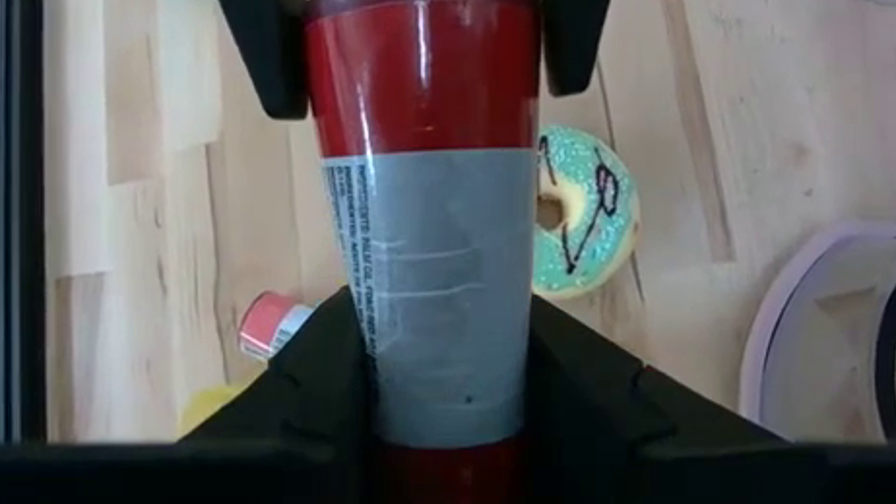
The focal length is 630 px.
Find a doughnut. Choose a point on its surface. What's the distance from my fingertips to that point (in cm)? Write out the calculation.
Where the fingertips would meet: at (442, 309), depth: about 11.0 cm
Doughnut: at (586, 235), depth: about 28.4 cm
Forward = object depth - fingertip depth = 28.4 - 11.0 = 17.4 cm
Right of the fingertips: about 8.1 cm
Down from the fingertips: about -0.3 cm
Straight-line distance = sqrt(forward^2 + right^2 + down^2) = sqrt(17.4^2 + 8.1^2 + (-0.3)^2) = 19.2 cm
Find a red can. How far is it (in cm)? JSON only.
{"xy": [423, 37], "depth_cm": 7.5}
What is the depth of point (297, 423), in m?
0.061
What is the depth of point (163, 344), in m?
0.377
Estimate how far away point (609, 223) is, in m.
0.281
